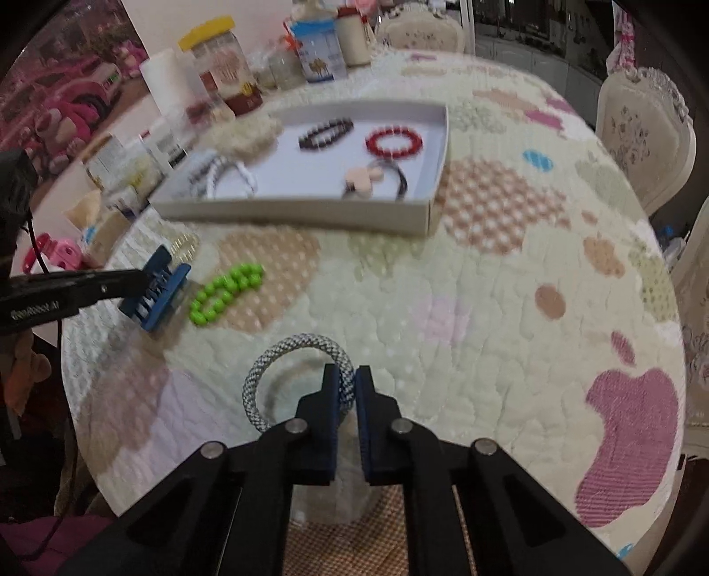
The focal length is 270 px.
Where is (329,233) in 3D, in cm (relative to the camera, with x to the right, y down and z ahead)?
(-0.9, -5.4, 20.7)

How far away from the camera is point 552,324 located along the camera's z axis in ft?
0.443

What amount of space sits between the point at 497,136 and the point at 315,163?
0.225m

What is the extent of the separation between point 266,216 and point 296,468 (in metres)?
0.206

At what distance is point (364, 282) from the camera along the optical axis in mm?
179

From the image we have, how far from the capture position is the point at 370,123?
0.293 metres

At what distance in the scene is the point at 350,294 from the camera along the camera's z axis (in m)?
0.176

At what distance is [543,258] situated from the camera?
0.158m

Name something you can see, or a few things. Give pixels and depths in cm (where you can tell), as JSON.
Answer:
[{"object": "grey woven ring", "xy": [284, 368]}, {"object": "quilt", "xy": [488, 288], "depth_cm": 15.8}]

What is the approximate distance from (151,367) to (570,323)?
31.6 centimetres

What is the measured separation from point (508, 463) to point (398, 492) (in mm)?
79

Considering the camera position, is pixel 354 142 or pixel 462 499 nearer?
pixel 462 499

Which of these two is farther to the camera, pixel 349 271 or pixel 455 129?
pixel 455 129

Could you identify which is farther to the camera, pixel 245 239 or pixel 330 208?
pixel 245 239

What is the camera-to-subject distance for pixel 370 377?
11.0 cm

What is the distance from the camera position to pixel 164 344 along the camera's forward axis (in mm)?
190

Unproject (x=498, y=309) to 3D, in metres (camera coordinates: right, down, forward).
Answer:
(0.097, 0.004, 0.149)

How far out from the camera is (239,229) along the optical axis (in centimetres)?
23.6
